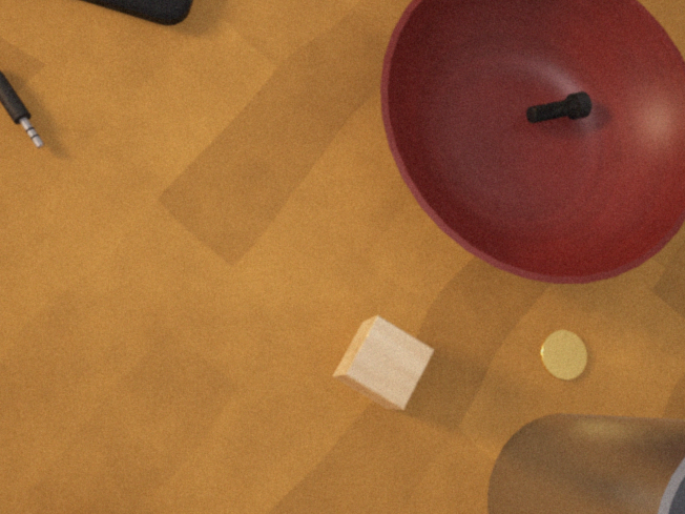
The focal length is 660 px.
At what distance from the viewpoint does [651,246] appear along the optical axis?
27.4 centimetres

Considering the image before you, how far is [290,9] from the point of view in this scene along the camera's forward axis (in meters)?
0.304

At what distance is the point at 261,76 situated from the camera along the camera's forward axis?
295mm

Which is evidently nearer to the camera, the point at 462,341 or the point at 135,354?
the point at 135,354

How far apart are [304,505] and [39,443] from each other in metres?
0.104

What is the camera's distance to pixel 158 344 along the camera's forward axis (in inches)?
10.34

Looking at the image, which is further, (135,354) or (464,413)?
(464,413)

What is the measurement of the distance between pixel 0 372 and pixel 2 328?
0.017 metres

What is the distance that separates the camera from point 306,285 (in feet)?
0.917

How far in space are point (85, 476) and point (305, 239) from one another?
12.6cm

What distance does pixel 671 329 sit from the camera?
311 millimetres

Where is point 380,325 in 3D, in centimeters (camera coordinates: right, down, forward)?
(1.5, 2.6, 25.5)

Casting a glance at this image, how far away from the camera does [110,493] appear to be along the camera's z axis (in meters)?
0.248

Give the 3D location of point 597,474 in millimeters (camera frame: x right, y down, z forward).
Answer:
(82, 70, 211)

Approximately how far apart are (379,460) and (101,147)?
0.173 metres

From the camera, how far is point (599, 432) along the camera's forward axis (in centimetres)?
23.2

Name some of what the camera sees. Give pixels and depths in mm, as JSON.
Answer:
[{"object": "bolt", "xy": [561, 108], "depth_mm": 306}, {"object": "plug", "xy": [11, 101], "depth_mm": 263}, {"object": "cube", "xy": [383, 363], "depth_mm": 253}, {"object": "coin", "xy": [563, 354], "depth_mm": 295}, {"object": "mug", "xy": [608, 479], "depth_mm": 204}, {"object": "bowl", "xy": [554, 168], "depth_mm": 311}]
